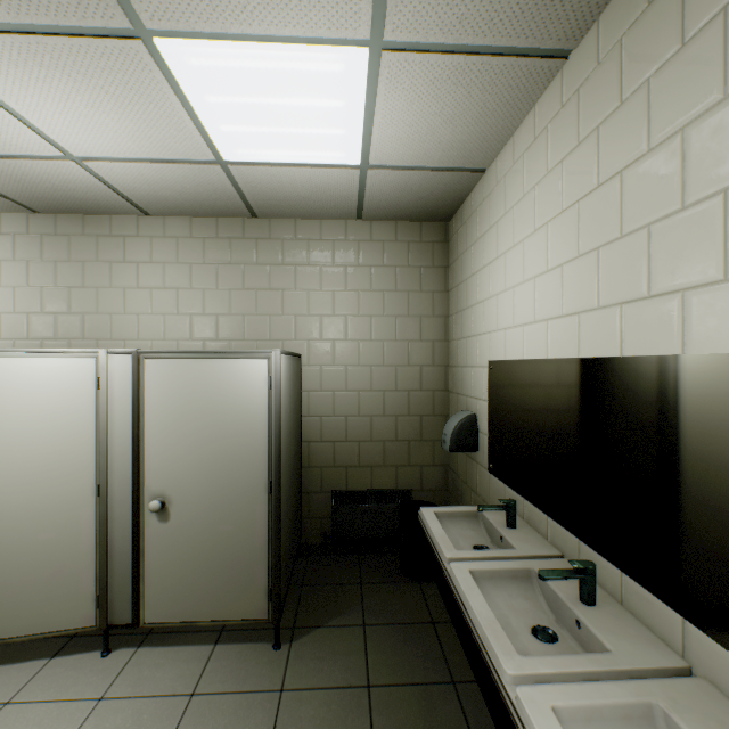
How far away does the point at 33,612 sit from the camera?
226 centimetres

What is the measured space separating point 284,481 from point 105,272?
2.72m

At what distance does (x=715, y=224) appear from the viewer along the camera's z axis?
1021mm

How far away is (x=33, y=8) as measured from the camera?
1453 mm

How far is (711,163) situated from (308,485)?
3.47m

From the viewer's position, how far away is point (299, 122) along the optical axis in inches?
84.1

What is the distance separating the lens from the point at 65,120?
2117 mm

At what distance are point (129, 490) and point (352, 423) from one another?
6.24 feet

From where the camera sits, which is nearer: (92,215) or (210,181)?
(210,181)

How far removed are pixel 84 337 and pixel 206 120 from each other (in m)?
2.51

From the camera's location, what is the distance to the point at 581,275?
160 cm

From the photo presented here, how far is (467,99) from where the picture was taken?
76.9 inches

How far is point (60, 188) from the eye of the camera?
2.94 meters

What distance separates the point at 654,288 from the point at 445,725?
230 centimetres

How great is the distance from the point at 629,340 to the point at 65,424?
3.04 meters

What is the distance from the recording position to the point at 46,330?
11.4ft

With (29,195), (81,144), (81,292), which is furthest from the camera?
(81,292)

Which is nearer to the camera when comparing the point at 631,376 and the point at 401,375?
the point at 631,376

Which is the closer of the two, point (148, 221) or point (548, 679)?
point (548, 679)

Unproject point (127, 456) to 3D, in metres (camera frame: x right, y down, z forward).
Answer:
(-1.53, 0.59, 2.35)

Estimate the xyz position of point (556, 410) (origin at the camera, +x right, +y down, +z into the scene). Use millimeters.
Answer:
(944, 227, 1792)

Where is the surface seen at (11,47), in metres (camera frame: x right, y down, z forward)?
(-1.58, -1.42, 1.63)

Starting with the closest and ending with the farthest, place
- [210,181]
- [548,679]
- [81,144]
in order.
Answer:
[548,679]
[81,144]
[210,181]
